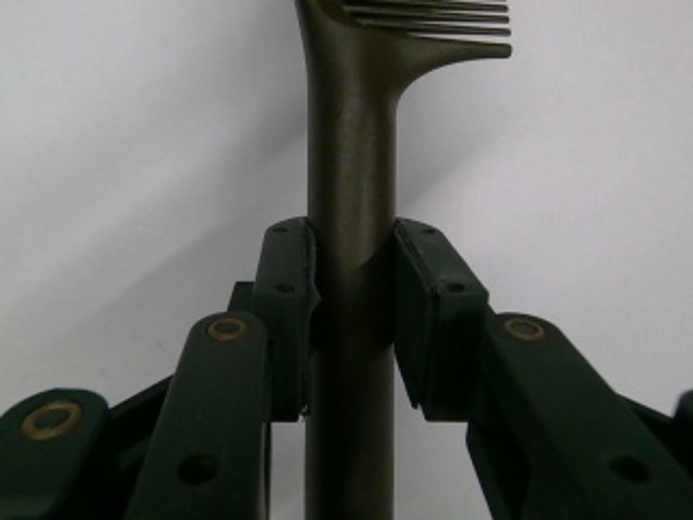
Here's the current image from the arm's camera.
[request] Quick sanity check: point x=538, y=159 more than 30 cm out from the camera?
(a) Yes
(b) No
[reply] (b)
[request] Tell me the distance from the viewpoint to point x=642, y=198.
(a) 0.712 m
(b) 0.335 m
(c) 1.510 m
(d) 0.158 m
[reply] (d)
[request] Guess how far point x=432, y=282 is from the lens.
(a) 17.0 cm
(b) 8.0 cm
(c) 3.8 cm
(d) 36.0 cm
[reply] (b)
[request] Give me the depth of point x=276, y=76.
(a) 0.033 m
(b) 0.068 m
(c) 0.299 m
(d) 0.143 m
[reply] (d)
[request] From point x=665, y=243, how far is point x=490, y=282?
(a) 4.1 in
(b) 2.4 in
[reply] (b)
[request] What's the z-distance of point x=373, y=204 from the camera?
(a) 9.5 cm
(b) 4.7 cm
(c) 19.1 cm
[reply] (a)
